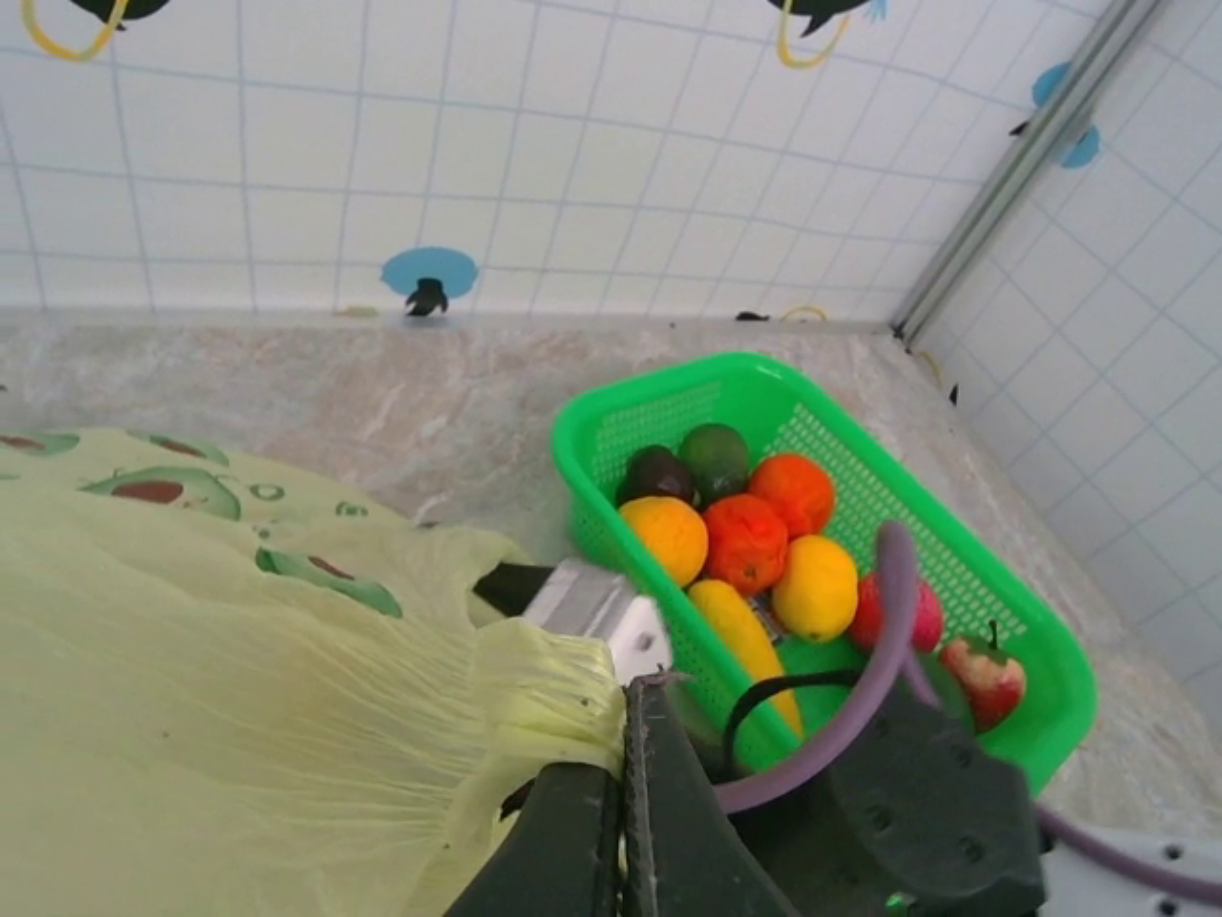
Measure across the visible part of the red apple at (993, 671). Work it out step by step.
Real span: about 4.1 cm
Opposite edges: (963, 688), (1016, 660)
Span in the image = sqrt((1016 - 963)^2 + (688 - 660)^2) = 60 px
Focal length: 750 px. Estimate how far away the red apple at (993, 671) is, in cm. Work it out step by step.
Distance = focal length * real span / span in the image = 750 * 4.1 / 60 = 51.2 cm
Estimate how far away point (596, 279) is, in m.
0.780
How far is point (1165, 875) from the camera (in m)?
0.235
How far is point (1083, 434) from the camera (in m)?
0.813
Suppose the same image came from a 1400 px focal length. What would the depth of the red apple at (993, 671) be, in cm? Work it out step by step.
Distance = focal length * real span / span in the image = 1400 * 4.1 / 60 = 95.7 cm
